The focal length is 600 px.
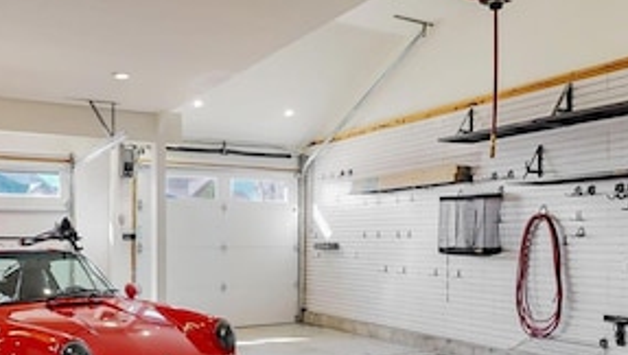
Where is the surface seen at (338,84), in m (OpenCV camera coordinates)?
(0.27, -1.24, 8.43)

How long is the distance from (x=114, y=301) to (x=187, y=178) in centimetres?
484

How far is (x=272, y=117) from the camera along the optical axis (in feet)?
28.4

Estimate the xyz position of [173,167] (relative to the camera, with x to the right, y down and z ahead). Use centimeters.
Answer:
(-207, -13, 853)

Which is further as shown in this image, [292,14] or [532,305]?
[532,305]

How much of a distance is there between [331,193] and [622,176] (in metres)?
4.18

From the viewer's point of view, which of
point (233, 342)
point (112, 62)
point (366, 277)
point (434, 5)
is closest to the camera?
point (233, 342)

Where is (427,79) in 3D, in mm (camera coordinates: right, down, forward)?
(1294, -1130, 7560)

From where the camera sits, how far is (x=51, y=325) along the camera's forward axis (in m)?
3.15

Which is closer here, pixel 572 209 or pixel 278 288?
pixel 572 209

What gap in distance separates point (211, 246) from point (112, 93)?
3.54 m

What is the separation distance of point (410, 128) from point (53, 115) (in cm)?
424

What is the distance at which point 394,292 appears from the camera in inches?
306

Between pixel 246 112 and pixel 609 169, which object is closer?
pixel 609 169

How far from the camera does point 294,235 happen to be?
31.1ft

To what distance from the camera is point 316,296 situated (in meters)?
9.13

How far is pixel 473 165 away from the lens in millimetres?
6964

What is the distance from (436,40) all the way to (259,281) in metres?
4.20

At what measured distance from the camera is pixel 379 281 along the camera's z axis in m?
8.02

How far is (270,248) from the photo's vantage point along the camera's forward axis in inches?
363

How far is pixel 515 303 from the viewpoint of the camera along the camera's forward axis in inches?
250

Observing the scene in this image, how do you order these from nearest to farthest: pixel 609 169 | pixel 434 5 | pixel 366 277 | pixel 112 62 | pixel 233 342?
pixel 233 342
pixel 112 62
pixel 609 169
pixel 434 5
pixel 366 277

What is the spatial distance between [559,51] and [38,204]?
20.8 feet
